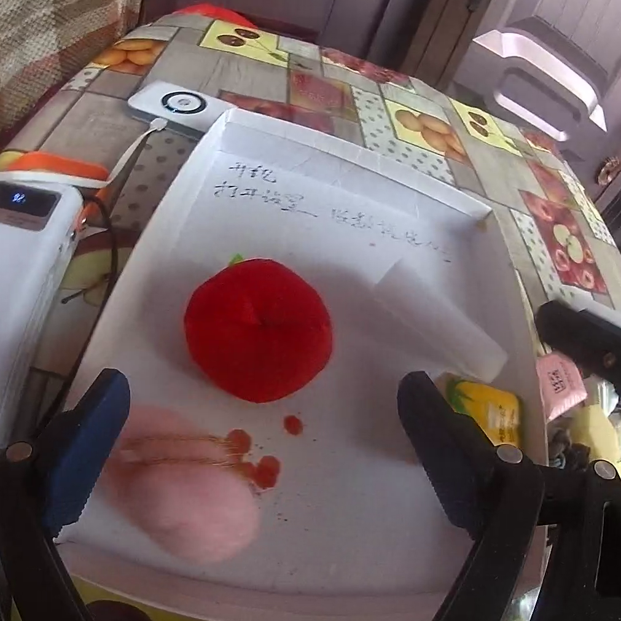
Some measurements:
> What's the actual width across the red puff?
A gripper closing on the red puff needs an opening of about 0.066 meters.
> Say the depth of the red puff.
Seen from the camera, the red puff lies at a depth of 0.163 meters.
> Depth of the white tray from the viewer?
By my estimate, the white tray is 0.152 meters from the camera.
